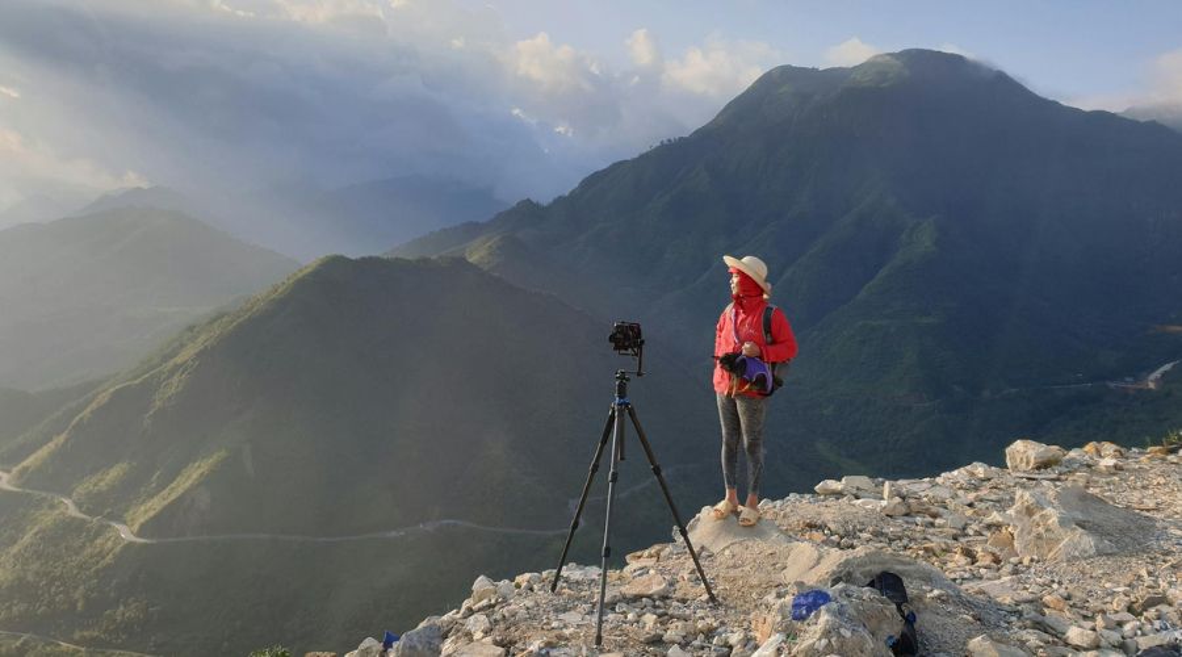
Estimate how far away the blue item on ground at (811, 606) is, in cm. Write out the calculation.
Endpoints: (791, 619), (828, 592)
Actual size: about 36.6 cm
Apparent size = sqrt((828 - 791)^2 + (619 - 592)^2) = 46 px
Focal length: about 660 px
Depth = focal length * actual size / apparent size = 660 * 36.6 / 46 = 525.1 cm
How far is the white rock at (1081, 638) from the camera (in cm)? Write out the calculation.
Endpoints: (1064, 633), (1099, 643)
Actual size: about 31.5 cm
Apparent size = sqrt((1099 - 1064)^2 + (643 - 633)^2) = 36 px
Depth = focal length * actual size / apparent size = 660 * 31.5 / 36 = 577.5 cm
